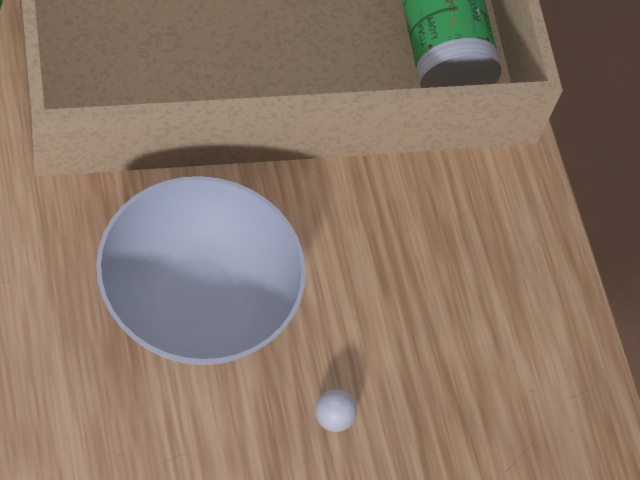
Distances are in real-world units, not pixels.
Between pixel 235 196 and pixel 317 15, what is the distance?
20.2 cm

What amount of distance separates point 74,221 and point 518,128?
1.106 ft

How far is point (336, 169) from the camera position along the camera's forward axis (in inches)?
46.60

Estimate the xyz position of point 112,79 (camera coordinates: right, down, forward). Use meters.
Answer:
(-0.155, -0.120, 1.190)

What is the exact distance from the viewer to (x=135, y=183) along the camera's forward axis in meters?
1.16

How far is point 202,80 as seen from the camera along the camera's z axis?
1.20 metres

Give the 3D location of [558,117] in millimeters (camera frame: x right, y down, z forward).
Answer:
(315, -162, 2098)

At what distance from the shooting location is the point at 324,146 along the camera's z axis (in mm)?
1172

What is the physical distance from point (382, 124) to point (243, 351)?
0.21m

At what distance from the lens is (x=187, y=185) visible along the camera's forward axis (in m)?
1.11

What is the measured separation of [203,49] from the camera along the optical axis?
3.982 feet

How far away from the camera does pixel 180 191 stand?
1.11 m

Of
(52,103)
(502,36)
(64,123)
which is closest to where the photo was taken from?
(64,123)

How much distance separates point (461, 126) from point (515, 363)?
0.18 m

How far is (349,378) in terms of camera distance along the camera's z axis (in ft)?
3.63

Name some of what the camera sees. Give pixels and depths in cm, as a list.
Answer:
- bowl (200, 270): 112.4 cm

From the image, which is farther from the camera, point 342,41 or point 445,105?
point 342,41

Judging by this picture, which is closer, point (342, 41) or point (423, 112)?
point (423, 112)
